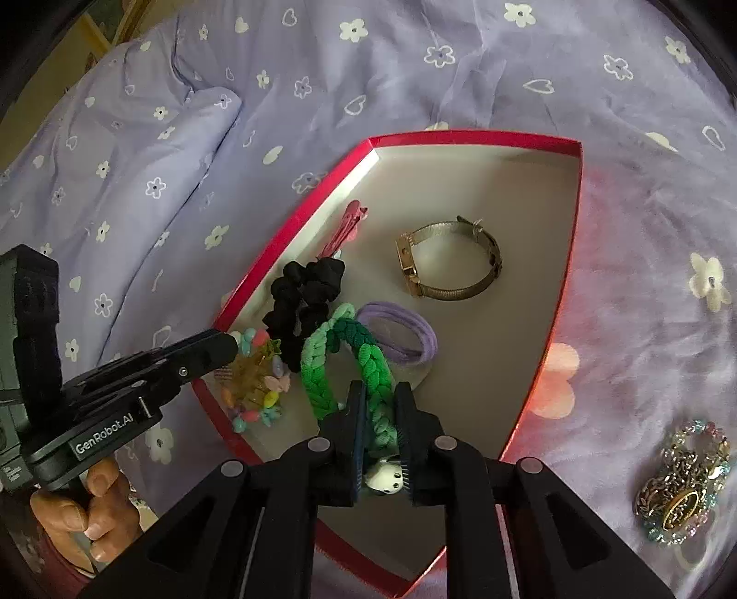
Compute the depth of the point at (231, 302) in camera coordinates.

206 mm

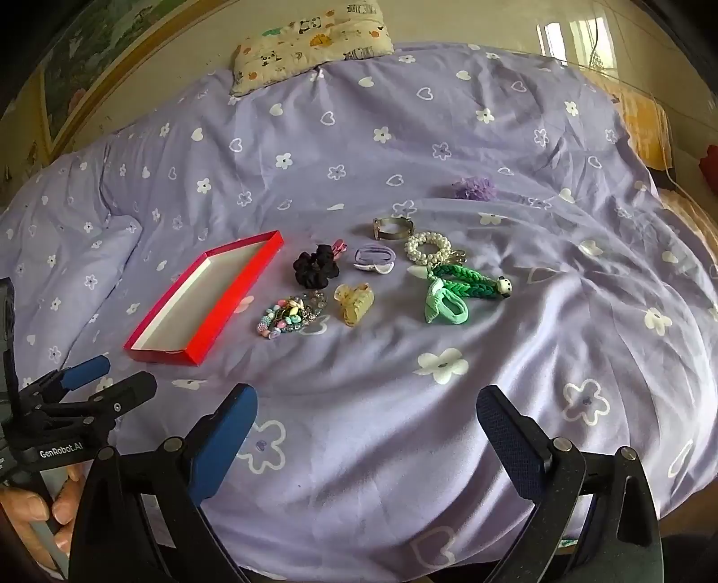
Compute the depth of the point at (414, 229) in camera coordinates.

382 mm

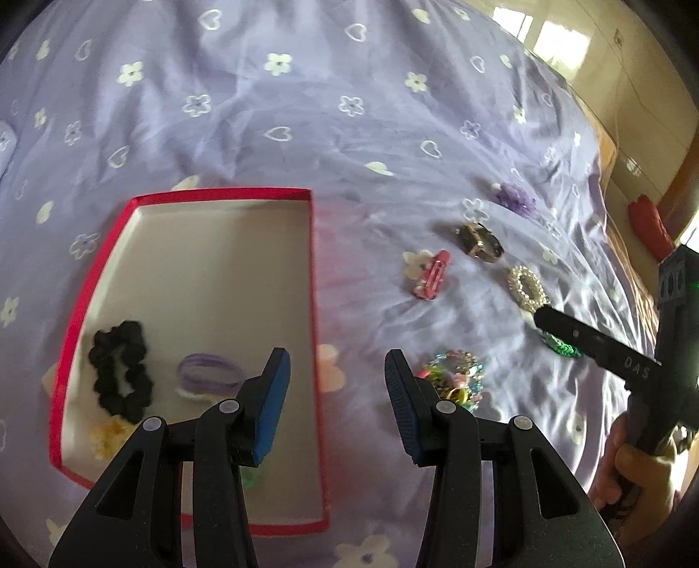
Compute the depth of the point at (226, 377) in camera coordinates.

161 mm

